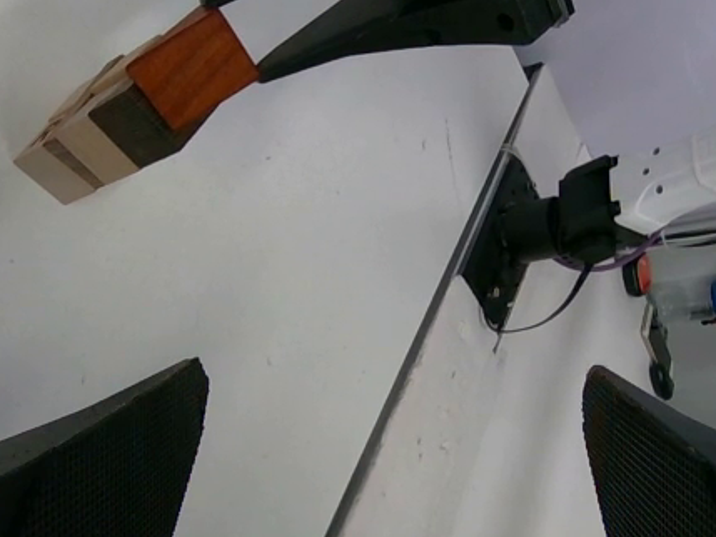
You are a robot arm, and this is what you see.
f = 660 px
required jaw opening for the small reddish-brown rectangular wooden block near (197, 64) (cm) ... 4.1
